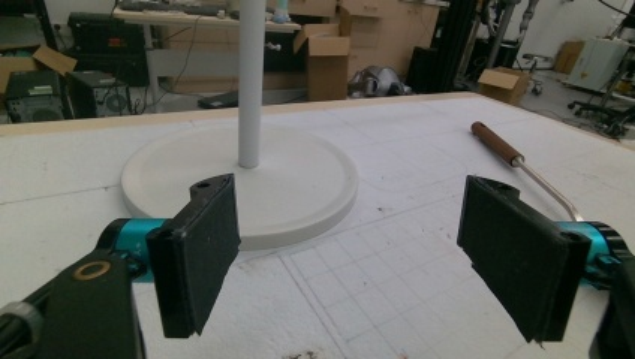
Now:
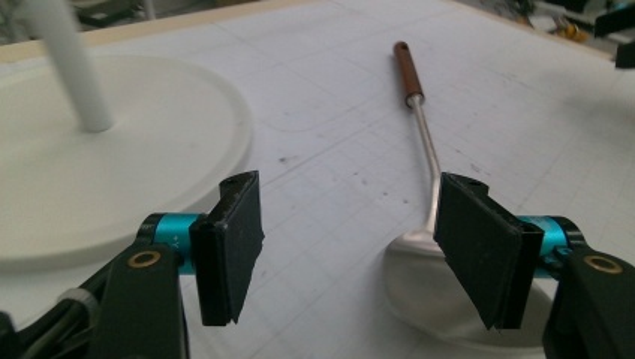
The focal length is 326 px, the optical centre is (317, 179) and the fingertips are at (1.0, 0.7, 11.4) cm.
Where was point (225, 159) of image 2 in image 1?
[337, 200]
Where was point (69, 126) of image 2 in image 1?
[229, 162]
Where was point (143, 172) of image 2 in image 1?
[278, 198]
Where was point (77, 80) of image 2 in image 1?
[251, 129]
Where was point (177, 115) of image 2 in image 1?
[302, 166]
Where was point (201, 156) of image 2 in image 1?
[319, 195]
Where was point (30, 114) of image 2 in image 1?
[206, 151]
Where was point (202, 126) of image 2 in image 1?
[320, 176]
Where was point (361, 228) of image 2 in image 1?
[446, 268]
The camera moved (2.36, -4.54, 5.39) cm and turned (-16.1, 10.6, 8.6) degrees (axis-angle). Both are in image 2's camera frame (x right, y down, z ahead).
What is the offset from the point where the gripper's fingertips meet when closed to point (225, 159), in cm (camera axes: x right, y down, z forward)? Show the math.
Match in image 1: (337, 200)
Lens distortion: small
Without the rotation = (337, 200) rotated by (16.1, -10.6, -8.6) degrees = (272, 108)
Disparity in y = 108 - 159 = -51 px
Pixels from centre = 108 - 179 = -71 px
Depth = (focal length * move down - pixels from centre * move ahead) / disparity = (326 * (-4.54) - (-71) * 5.39) / (-51) = (-1480.04 - (-382.69)) / (-51) = -1097.35 / (-51) = 21.5 cm
Right of the camera = (x - centre x) * depth / focal length = (225 - 317) * 21.5 / 326 = -6.1 cm
Down from the camera = (y - centre y) * depth / focal length = (159 - 179) * 21.5 / 326 = -1.3 cm
From the fingertips = (right, down, depth) - fingertips = (-6.1, -1.3, 21.5) - (1.0, 0.7, 11.4) = (-7.1, -2.0, 10.1) cm
Is that point where the fingertips would close? no
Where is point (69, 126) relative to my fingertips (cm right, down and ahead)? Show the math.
Match in image 1: (229, 162)
Lens distortion: small
Without the rotation = (229, 162) rotated by (16.1, -10.6, -8.6) degrees = (144, 82)
Disparity in x = 144 - 69 = 75 px
Pixels from centre = 144 - 317 = -173 px
Depth = (focal length * move right - pixels from centre * move ahead) / disparity = (326 * 2.36 - (-173) * 5.39) / 75 = (769.36 - (-932.47)) / 75 = 1701.83 / 75 = 22.7 cm
Right of the camera ~ -17.5 cm
Down from the camera ~ -3.7 cm
From the fingertips = (right, down, depth) - fingertips = (-17.5, -3.7, 22.7) - (1.0, 0.7, 11.4) = (-18.5, -4.4, 11.3) cm
Is that point where the fingertips would close? no
